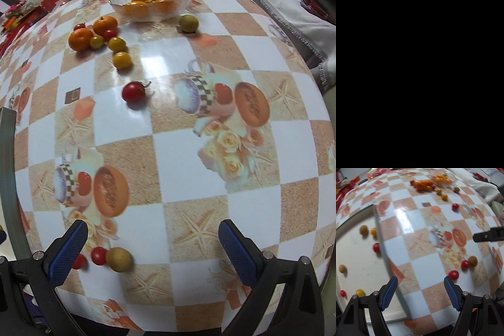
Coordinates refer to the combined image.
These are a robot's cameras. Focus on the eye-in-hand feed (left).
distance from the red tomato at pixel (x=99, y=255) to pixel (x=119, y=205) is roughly 5.8 cm
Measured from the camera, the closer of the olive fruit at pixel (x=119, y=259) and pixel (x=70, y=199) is the olive fruit at pixel (x=119, y=259).
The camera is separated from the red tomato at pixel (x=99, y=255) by 13.3 cm.
